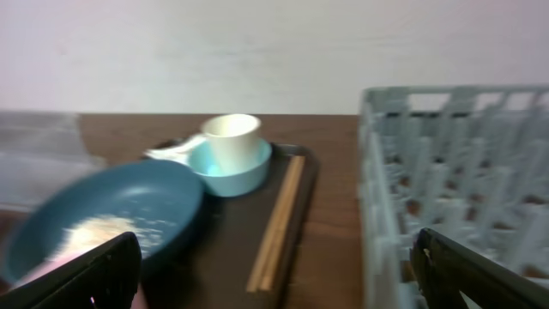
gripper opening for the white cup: 2.6 in.
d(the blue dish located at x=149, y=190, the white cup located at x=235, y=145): 5.6 in.
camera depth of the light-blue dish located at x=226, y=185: 14.4 in.
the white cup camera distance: 14.0 in.
